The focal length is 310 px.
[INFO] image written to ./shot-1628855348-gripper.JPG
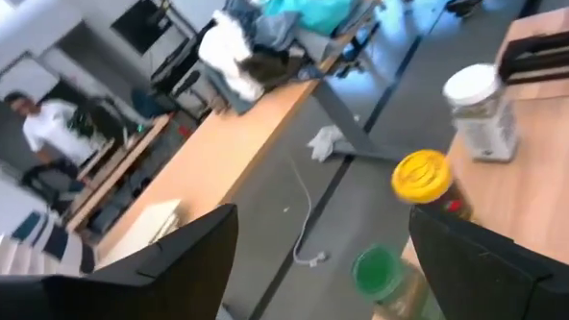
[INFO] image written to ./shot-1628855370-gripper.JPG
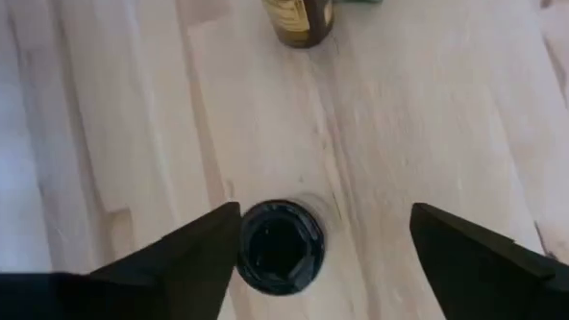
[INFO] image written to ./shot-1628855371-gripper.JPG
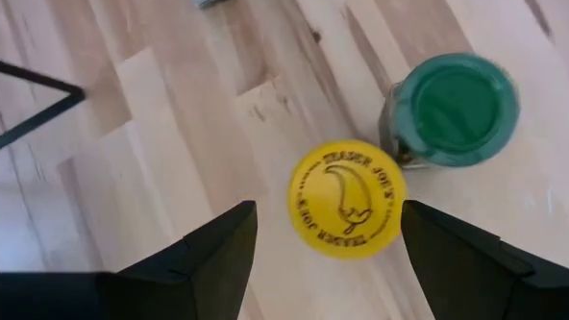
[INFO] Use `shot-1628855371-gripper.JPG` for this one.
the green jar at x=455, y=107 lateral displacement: Right by 5.2 centimeters.
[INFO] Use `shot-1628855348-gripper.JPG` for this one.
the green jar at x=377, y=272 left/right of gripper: Right.
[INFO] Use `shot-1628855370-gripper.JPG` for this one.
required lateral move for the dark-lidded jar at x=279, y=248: Left.
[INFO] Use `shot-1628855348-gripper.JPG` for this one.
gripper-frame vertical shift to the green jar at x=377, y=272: Down by 10.5 centimeters.
